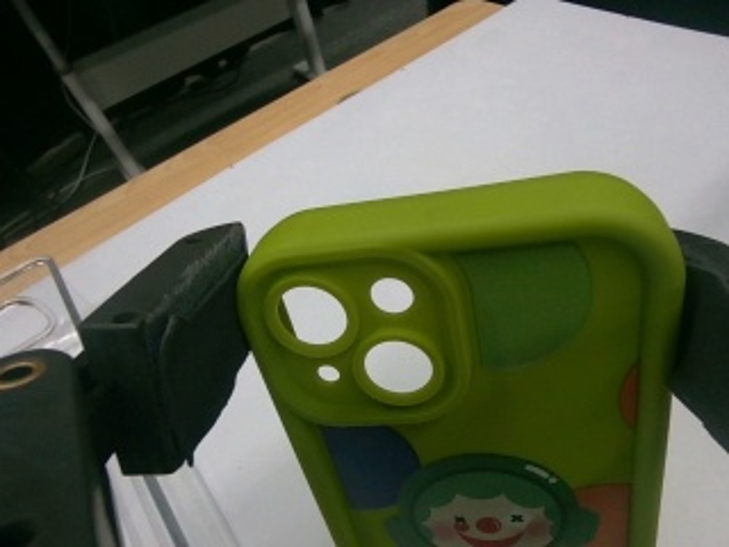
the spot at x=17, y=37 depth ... 136 cm
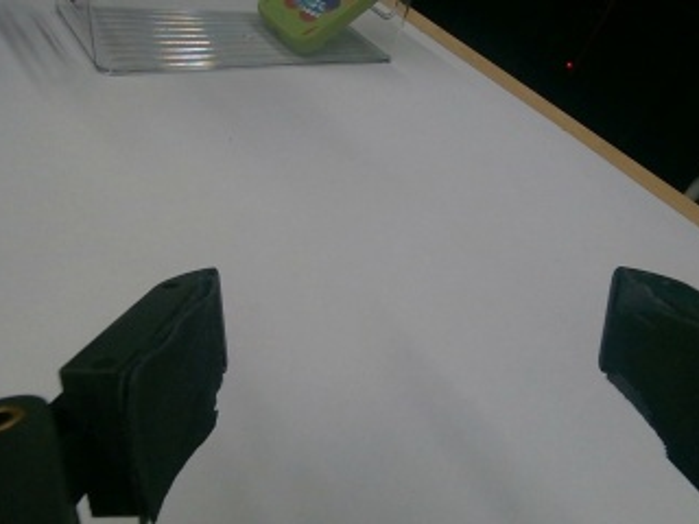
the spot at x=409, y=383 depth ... 20 cm
